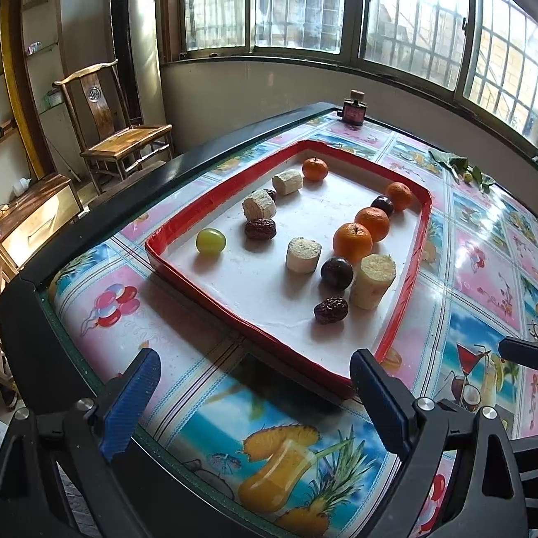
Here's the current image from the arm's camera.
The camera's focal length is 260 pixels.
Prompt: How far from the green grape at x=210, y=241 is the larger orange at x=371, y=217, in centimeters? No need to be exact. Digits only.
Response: 15

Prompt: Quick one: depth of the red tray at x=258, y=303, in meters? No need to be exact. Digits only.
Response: 0.20

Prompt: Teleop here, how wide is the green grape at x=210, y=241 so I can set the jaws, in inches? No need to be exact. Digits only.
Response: 1

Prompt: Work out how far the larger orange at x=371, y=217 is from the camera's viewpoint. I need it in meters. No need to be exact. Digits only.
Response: 0.22

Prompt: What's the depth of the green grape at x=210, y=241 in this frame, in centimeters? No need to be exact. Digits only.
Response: 22

